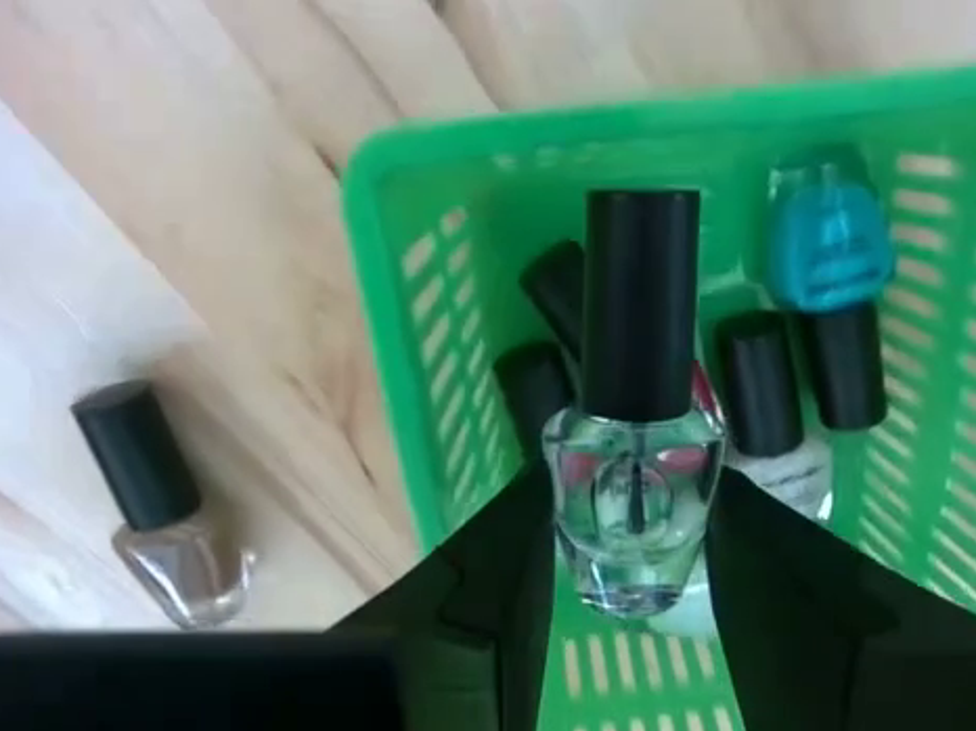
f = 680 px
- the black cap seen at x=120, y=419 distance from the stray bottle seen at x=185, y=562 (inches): 1.4
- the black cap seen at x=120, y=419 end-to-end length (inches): 1.3
